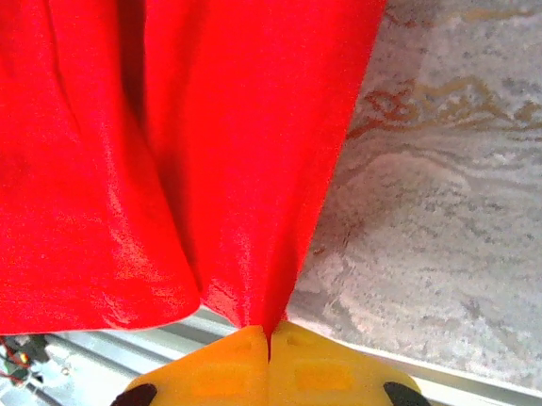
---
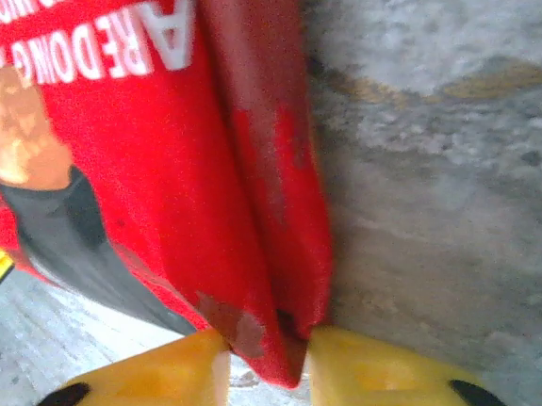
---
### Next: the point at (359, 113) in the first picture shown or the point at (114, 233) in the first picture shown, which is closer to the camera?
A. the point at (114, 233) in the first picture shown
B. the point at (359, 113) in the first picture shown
B. the point at (359, 113) in the first picture shown

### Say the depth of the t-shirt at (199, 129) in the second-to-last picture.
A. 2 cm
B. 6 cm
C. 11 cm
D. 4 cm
C. 11 cm

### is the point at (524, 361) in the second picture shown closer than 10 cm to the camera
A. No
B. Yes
B. Yes

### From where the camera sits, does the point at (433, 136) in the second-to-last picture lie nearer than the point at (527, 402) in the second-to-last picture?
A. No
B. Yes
B. Yes

